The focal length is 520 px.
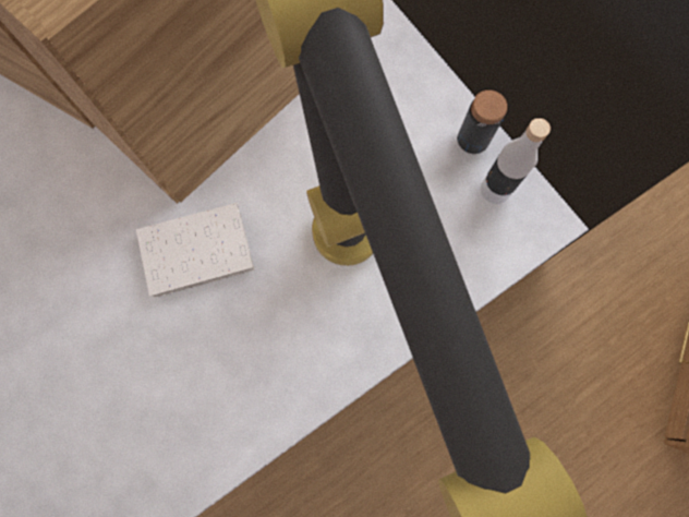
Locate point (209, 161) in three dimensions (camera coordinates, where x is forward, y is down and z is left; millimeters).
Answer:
(975, -178, 249)

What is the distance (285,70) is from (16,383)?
725 mm

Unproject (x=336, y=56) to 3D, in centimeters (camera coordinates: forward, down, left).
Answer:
(49.2, -18.8, 0.8)

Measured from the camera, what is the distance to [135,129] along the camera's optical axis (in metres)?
0.755

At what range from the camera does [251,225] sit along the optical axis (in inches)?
38.80

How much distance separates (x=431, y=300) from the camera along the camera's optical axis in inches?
18.94

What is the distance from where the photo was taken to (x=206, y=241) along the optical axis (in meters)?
0.952

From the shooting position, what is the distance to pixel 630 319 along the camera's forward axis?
1.774 metres

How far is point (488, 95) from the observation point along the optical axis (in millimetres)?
917

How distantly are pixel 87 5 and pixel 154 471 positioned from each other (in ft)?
2.285

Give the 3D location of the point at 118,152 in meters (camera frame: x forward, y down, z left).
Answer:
(1.025, -0.206, 0.440)

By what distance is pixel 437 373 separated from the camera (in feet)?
1.593

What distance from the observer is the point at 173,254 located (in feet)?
3.102

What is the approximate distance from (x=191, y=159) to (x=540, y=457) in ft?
2.369

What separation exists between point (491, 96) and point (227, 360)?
2.139 feet

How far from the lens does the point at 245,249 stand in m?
0.949

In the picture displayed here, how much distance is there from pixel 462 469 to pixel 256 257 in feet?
1.924
